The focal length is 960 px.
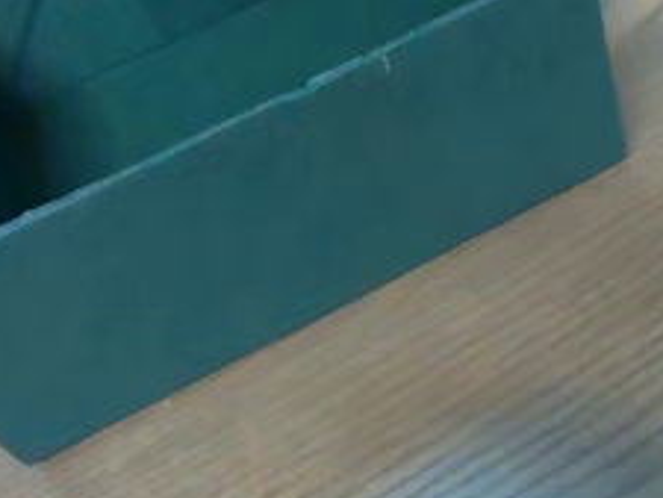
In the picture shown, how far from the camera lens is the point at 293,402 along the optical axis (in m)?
0.28

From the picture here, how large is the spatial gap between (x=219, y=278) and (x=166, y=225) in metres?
0.03

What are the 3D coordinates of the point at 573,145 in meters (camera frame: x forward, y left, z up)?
(0.281, -0.073, 0.031)

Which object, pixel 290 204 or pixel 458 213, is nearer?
pixel 290 204

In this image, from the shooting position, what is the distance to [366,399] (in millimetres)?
271

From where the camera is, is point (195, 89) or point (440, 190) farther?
point (195, 89)

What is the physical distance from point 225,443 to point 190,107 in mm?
155

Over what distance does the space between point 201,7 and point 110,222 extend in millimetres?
187

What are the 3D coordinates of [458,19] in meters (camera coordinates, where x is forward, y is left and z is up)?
(0.238, -0.032, 0.058)

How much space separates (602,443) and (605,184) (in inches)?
3.57

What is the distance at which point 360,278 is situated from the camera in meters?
0.29

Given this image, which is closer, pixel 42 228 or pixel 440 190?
pixel 42 228

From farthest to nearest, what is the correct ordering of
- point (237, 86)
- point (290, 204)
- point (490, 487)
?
1. point (237, 86)
2. point (290, 204)
3. point (490, 487)

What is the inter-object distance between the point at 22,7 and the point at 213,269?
0.585 feet

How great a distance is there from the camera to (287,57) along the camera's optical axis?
0.39 metres

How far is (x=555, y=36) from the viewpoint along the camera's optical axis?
0.25 meters

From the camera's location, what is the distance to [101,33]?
409 mm

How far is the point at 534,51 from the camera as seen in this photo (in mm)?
251

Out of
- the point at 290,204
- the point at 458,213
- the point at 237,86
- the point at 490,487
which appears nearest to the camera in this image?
the point at 490,487

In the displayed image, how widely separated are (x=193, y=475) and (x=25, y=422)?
1.93 inches

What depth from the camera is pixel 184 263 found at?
0.872ft

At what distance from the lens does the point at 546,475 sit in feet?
0.77

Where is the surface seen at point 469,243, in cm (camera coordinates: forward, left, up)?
(29.5, -4.3, 0.2)
